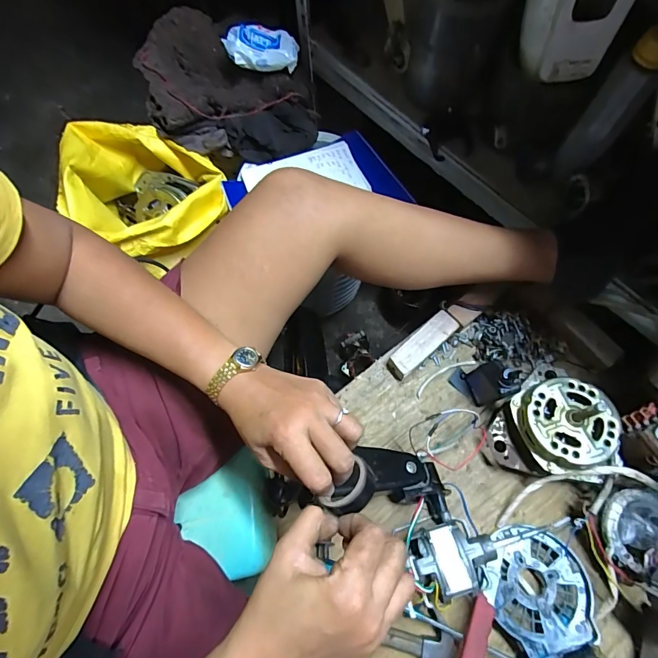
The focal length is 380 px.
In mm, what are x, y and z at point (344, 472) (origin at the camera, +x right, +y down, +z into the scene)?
(12, 107, 286)

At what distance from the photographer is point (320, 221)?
1.363 feet

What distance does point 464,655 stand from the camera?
1.493ft

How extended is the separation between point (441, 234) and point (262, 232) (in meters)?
0.226

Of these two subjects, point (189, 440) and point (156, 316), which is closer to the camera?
point (156, 316)

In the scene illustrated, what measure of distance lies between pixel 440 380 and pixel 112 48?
161.0cm

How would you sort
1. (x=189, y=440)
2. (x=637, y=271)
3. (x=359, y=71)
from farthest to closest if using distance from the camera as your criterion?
(x=359, y=71) > (x=637, y=271) > (x=189, y=440)

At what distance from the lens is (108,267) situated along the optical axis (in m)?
0.346

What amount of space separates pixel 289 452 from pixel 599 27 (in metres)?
0.591

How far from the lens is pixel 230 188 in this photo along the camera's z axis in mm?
673

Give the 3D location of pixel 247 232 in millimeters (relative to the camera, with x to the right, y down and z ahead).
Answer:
(-85, -101, 402)

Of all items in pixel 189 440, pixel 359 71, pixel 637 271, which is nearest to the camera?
pixel 189 440

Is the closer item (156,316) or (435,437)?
(156,316)

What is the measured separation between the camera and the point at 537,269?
514mm

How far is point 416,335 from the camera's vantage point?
0.611 meters

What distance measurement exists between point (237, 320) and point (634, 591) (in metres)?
0.640

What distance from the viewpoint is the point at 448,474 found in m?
0.575

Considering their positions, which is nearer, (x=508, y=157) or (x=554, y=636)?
(x=554, y=636)

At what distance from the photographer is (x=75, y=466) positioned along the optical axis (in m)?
0.263

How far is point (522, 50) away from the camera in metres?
0.523

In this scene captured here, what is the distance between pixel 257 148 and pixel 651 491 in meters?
0.784

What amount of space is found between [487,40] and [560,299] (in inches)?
15.34

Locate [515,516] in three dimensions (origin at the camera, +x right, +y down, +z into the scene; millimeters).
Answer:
(272, 273, 558)
